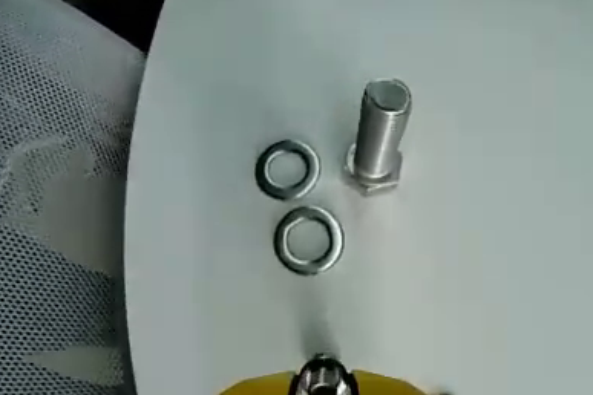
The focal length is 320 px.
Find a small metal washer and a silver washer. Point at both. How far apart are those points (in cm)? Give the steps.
Small metal washer: at (275, 190), depth ≈ 17.4 cm
Silver washer: at (298, 215), depth ≈ 17.0 cm
Gap in the image plane ≈ 1.9 cm
Depth gap = 17.4 − 17.0 = 0.4 cm
Total distance = √(gap in the image plane² + depth gap²) = √(1.9² + 0.4²) = 1.9 cm
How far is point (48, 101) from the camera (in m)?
0.15
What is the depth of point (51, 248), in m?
0.16
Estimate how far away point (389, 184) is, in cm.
16.3
